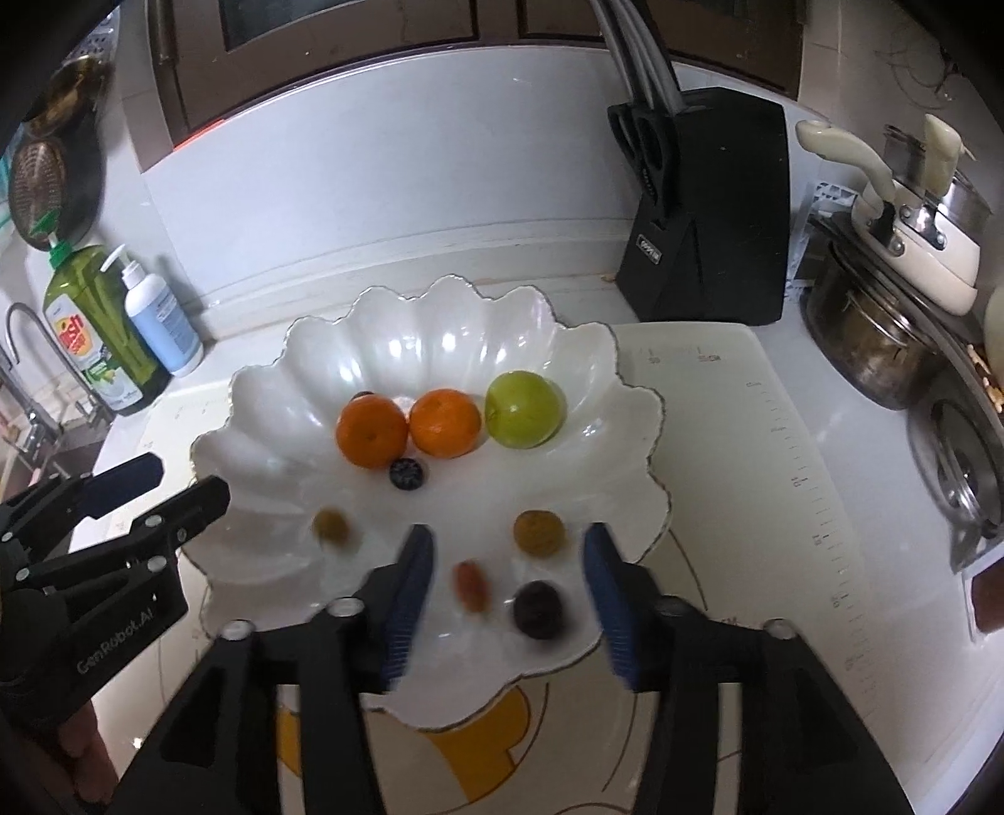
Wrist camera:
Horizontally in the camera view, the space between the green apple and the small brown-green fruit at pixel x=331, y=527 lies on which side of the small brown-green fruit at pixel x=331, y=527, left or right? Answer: Right
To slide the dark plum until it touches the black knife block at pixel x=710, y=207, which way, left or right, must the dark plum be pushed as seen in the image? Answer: Right
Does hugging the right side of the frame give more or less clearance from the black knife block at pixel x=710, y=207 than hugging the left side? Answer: Less
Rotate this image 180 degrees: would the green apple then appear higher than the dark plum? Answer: No
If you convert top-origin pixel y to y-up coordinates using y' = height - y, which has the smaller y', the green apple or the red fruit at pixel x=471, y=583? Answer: The red fruit
